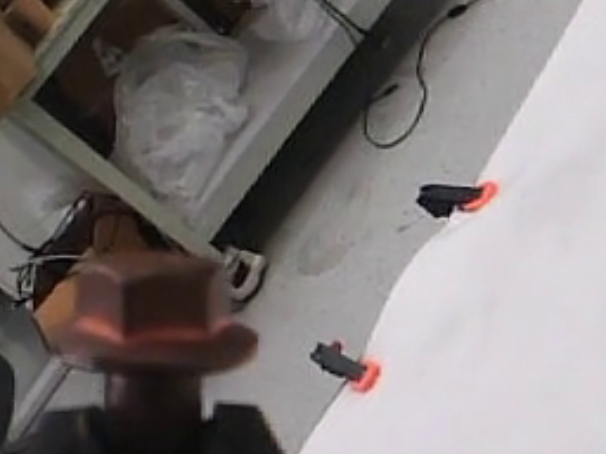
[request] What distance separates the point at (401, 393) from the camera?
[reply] I'd estimate 63.8 centimetres.
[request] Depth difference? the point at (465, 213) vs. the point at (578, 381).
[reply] It's 14.3 centimetres deeper.
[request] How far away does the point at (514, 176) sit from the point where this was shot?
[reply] Looks like 68.4 centimetres.
